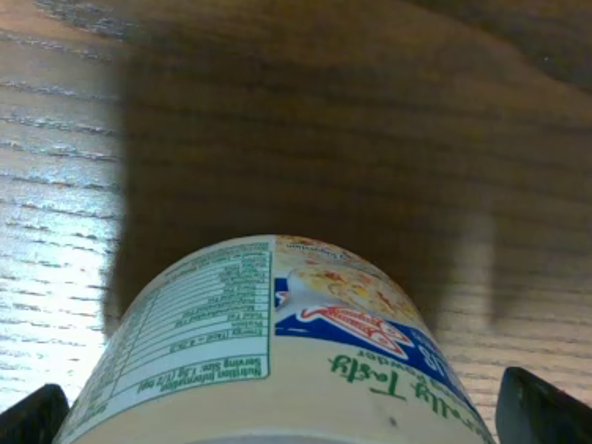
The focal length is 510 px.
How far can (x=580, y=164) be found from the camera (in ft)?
0.330

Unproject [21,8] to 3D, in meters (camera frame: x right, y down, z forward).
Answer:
(-0.048, -0.037, 0.087)

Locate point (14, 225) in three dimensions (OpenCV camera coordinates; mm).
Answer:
(-56, 1, 99)

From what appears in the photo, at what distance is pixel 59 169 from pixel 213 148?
0.099ft

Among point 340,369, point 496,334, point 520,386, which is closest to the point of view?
point 340,369

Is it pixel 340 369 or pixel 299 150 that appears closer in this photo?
pixel 340 369

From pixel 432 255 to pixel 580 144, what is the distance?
3.5 cm

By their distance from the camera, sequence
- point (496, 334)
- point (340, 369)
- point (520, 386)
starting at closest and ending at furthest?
point (340, 369)
point (520, 386)
point (496, 334)

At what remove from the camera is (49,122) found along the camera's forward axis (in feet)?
0.307

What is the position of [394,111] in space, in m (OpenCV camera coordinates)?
(0.018, -0.020, 0.096)

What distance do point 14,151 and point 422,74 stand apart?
7.7 cm

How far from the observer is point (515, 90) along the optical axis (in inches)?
3.78

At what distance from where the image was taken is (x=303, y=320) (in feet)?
0.244

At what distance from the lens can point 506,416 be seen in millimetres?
95

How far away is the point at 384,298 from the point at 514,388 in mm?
28

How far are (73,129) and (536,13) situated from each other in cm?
8.6

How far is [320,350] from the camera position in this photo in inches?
2.70

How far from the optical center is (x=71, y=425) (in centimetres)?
7.0

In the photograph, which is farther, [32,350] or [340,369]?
[32,350]

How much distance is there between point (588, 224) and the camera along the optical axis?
105 millimetres

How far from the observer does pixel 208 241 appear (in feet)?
0.335

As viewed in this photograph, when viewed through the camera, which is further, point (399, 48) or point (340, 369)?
point (399, 48)

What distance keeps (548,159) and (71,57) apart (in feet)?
0.298
